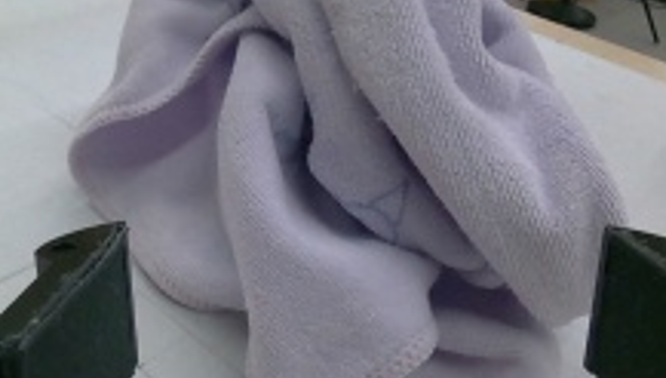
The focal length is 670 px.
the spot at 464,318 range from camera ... 197 mm
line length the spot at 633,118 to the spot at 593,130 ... 39 mm
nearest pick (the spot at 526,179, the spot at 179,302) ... the spot at 526,179
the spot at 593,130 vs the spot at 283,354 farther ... the spot at 593,130
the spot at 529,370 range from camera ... 204 mm
